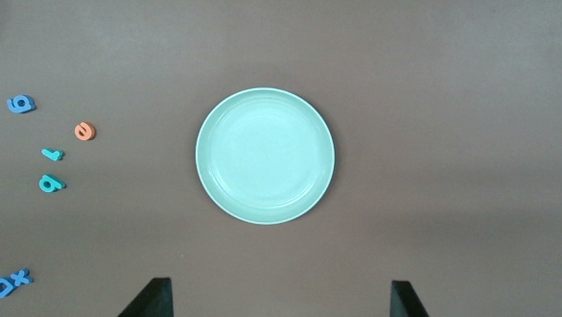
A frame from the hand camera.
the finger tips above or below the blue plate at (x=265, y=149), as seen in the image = Below.
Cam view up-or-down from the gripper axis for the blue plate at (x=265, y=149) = Up.
